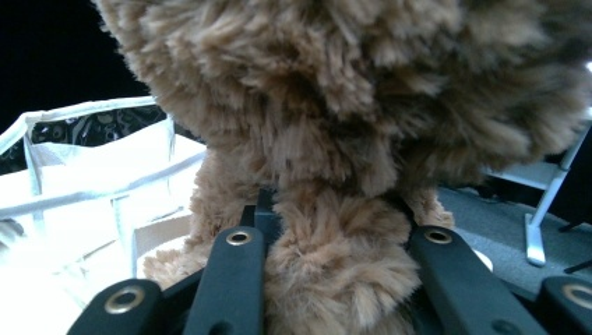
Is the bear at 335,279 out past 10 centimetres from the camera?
no

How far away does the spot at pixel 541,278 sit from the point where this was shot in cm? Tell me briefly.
About 136.8 centimetres from the camera.

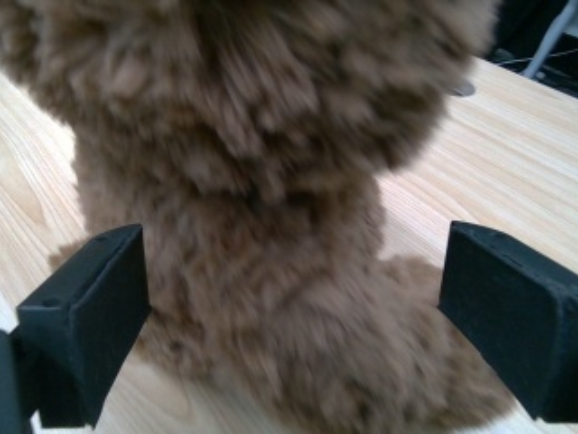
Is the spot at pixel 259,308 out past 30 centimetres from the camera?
no

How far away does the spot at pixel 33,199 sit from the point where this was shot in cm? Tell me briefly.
About 25.5 centimetres from the camera.

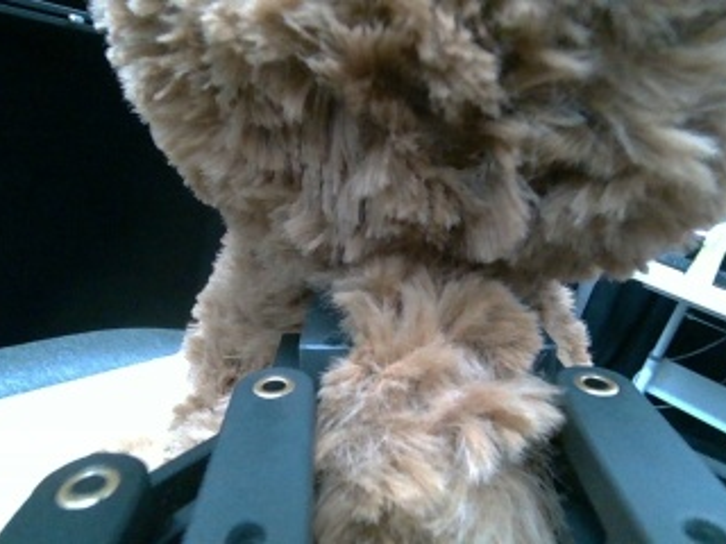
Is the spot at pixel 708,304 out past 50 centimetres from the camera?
yes

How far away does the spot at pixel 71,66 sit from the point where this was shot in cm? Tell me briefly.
About 101.0 centimetres from the camera.

